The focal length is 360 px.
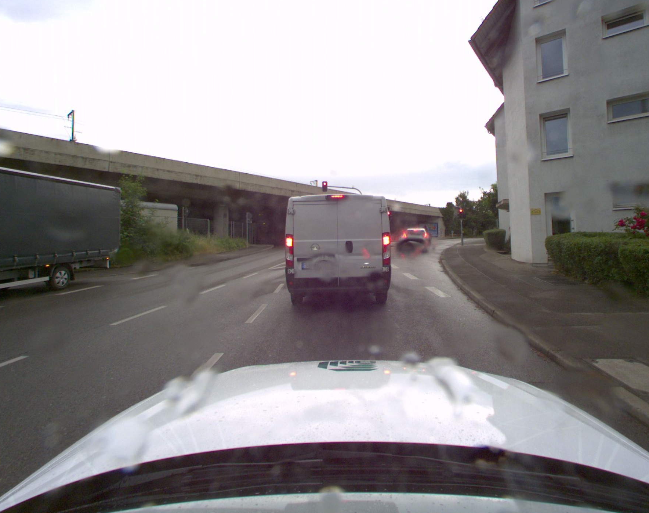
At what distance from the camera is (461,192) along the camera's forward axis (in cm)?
7744

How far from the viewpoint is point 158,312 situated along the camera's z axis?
7.33 m

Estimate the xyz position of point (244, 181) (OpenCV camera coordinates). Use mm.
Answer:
(-7952, -7446, 35563)

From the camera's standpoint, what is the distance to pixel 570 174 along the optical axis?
1114 cm

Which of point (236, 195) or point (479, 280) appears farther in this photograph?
point (236, 195)

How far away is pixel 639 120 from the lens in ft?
32.6

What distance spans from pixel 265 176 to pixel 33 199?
28605mm

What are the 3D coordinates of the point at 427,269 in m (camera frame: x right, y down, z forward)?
(3.90, 0.47, 13.24)

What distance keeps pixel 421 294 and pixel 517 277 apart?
3183 mm

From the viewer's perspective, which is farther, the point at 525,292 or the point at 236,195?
the point at 236,195

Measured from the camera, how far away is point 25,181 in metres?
9.56

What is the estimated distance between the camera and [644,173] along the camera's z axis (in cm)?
996

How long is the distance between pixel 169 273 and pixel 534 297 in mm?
13151

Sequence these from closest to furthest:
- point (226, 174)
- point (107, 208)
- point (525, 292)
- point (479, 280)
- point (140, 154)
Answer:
point (525, 292), point (479, 280), point (107, 208), point (140, 154), point (226, 174)

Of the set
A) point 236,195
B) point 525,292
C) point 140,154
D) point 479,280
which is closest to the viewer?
point 525,292

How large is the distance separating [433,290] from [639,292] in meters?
3.95

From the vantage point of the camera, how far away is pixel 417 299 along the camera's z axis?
7778 millimetres

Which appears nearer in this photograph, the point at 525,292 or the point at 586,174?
the point at 525,292

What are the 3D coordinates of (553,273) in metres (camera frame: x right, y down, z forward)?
(6.41, 0.46, 9.69)

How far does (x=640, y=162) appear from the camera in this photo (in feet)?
32.8

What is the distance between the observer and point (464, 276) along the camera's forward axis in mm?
10310

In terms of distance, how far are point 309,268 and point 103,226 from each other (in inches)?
362

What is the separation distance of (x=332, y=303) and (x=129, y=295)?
5777 millimetres
